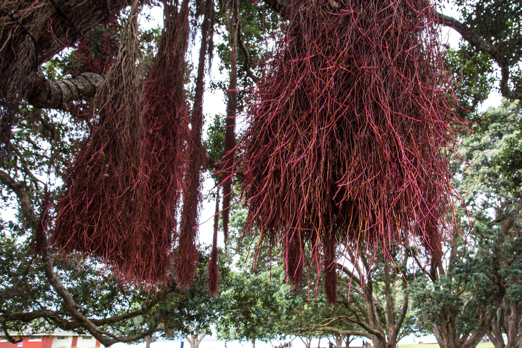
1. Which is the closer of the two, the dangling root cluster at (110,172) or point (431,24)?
That's point (431,24).
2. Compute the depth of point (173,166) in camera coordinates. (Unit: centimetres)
About 239.4 centimetres.
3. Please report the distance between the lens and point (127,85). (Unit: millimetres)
It's roughly 2041 millimetres from the lens.
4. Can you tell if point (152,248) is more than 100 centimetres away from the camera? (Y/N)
Y
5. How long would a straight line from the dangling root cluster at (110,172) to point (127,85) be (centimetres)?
Just about 44.5 centimetres.
